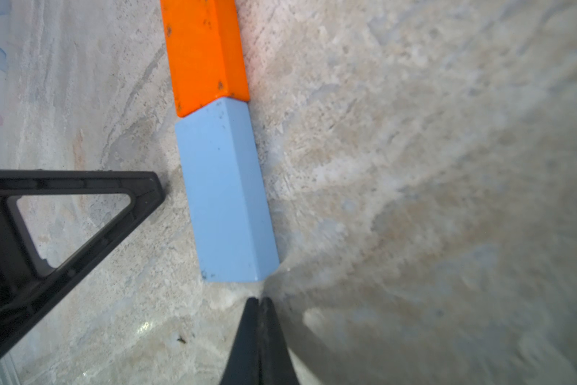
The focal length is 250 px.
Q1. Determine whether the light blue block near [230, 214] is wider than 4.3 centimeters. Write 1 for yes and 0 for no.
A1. 0

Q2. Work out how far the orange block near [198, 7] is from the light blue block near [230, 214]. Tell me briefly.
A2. It's about 7.1 centimeters.

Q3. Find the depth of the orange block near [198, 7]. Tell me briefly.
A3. The camera is 9.0 centimeters from the orange block near [198, 7].

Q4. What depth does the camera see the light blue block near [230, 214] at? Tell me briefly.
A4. I'd estimate 8.7 centimeters.

